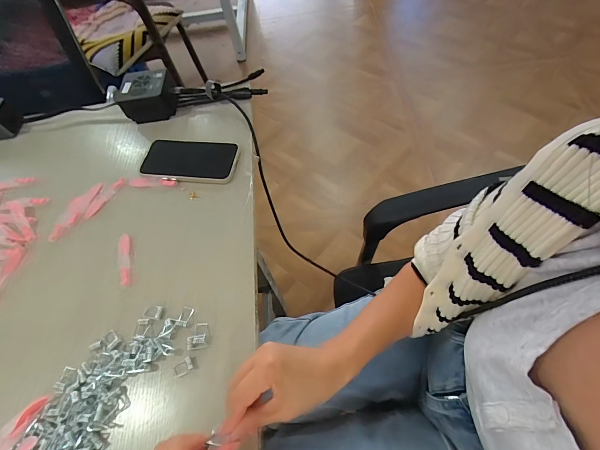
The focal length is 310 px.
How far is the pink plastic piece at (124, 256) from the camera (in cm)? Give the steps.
Opposite edges: (124, 233), (124, 285)
True span: about 6.8 cm
Span in the image = 285 - 233 = 52 px
Distance from the camera = focal length * true span / span in the image = 310 * 6.8 / 52 = 40.5 cm
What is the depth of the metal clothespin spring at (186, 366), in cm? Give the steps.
Opposite edges: (173, 372), (196, 360)
True span: about 2.8 cm
Span in the image = sqrt((196 - 173)^2 + (372 - 360)^2) = 26 px
Distance from the camera = focal length * true span / span in the image = 310 * 2.8 / 26 = 33.4 cm
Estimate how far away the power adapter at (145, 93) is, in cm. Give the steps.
Opposite edges: (113, 97), (177, 97)
True span: about 10.7 cm
Span in the image = 177 - 113 = 64 px
Distance from the camera = focal length * true span / span in the image = 310 * 10.7 / 64 = 51.8 cm
